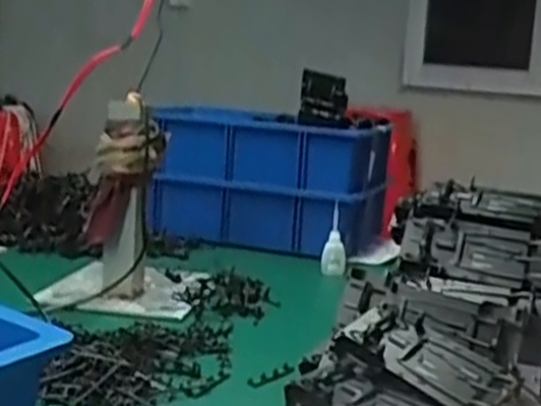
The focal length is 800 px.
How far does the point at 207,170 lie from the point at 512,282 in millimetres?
678

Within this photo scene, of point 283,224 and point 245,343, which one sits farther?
point 283,224

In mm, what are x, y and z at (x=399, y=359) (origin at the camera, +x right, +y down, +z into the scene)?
(109, 133, 673)

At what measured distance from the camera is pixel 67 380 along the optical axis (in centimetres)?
75.8

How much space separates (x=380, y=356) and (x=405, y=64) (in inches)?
88.34

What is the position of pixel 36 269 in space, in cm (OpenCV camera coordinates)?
(-34.5, 9.7, 120.8)

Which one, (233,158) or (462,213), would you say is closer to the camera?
(462,213)

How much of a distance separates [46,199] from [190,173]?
0.261m

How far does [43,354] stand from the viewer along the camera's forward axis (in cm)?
55.6

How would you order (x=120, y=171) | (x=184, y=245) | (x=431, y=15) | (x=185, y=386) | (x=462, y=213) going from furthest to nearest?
(x=431, y=15), (x=184, y=245), (x=120, y=171), (x=462, y=213), (x=185, y=386)

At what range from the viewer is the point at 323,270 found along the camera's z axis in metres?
1.245

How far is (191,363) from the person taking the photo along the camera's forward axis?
32.47 inches

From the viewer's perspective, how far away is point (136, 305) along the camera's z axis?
100.2cm

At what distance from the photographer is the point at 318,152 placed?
4.194 ft

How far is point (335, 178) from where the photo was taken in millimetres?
1281

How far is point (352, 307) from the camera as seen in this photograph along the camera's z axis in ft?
2.506

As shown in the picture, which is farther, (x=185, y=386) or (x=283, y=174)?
(x=283, y=174)

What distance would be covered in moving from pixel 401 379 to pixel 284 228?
0.690 metres

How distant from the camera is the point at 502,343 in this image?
710 millimetres

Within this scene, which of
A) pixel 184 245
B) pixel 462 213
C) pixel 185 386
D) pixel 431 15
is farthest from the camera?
pixel 431 15

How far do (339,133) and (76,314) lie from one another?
50.0cm

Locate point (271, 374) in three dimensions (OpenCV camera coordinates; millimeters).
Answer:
(1, 175, 816)

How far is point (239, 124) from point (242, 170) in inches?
3.05
